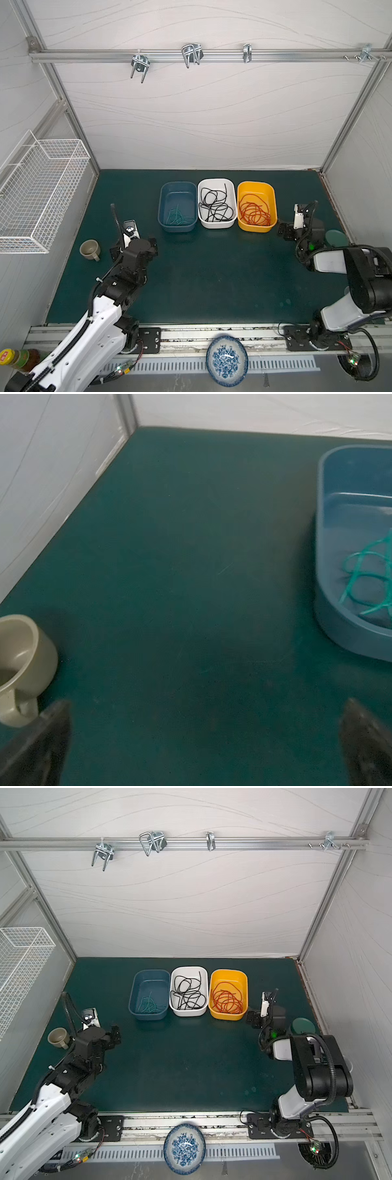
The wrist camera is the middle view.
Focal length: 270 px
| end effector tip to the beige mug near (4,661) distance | 26 centimeters. |
